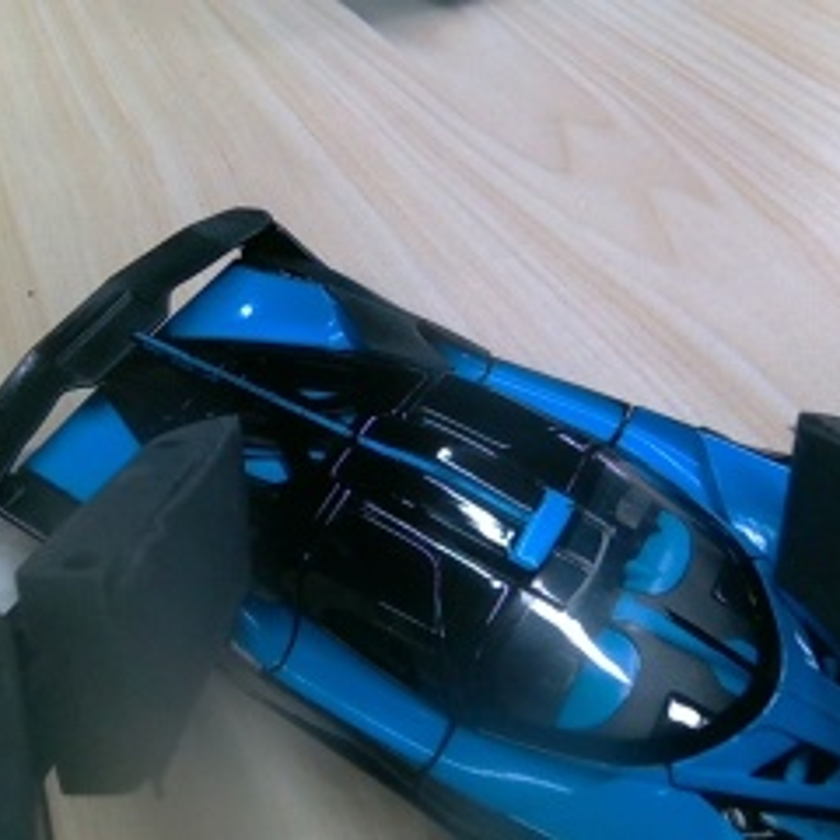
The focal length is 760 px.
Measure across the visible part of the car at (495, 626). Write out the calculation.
Actual size ≈ 6.4 cm
Opposite edges: (416, 795), (605, 396)
Size in pixels = sqrt((605 - 416)^2 + (795 - 396)^2) = 441 px
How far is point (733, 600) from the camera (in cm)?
9.9
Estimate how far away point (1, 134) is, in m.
0.23
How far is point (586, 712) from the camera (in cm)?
9.1
